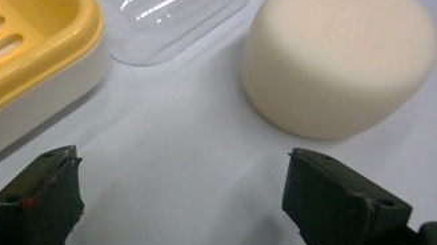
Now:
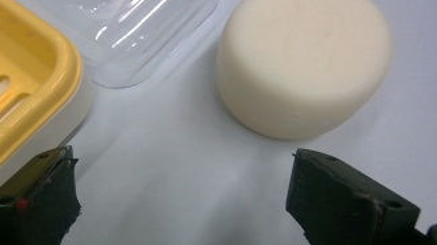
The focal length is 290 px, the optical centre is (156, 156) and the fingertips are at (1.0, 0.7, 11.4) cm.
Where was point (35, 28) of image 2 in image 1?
out of view
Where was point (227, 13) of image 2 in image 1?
[255, 11]
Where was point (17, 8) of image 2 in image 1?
out of view
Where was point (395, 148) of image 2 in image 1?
[427, 164]
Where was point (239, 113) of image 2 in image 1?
[263, 101]
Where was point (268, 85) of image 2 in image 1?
[303, 64]
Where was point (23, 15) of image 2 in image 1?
out of view
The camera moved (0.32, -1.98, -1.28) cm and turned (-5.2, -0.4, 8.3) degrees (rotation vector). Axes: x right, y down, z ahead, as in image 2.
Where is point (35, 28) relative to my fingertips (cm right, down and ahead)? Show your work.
Match in image 1: out of view, so can't triangulate
Depth by eye: about 11.9 cm
Right of the camera = (x - centre x) * depth / focal length = (35 - 156) * 11.9 / 290 = -5.0 cm
Down from the camera = (y - centre y) * depth / focal length = (28 - 156) * 11.9 / 290 = -5.3 cm
From the fingertips = (right, down, depth) - fingertips = (-5.0, -5.3, 11.9) - (1.0, 0.7, 11.4) = (-6.0, -6.0, 0.5) cm
Between the fingers? no
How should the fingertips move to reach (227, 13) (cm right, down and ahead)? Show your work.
Match in image 1: (255, 11)
Lens distortion: small
With the camera's turn undone = (255, 11) rotated by (5.2, 0.4, -8.3) degrees = (237, -38)
Shift in y = -38 - 13 = -51 px
Pixels from centre = -38 - 156 = -194 px
Depth = (focal length * move down - pixels from centre * move ahead) / shift = (290 * (-1.98) - (-194) * (-1.28)) / (-51) = (-574.2 - 248.32) / (-51) = -822.52 / (-51) = 16.1 cm
Right of the camera = (x - centre x) * depth / focal length = (227 - 156) * 16.1 / 290 = 3.9 cm
Down from the camera = (y - centre y) * depth / focal length = (13 - 156) * 16.1 / 290 = -7.9 cm
From the fingertips = (right, down, depth) - fingertips = (3.9, -7.9, 16.1) - (1.0, 0.7, 11.4) = (2.9, -8.6, 4.7) cm
Between the fingers? no
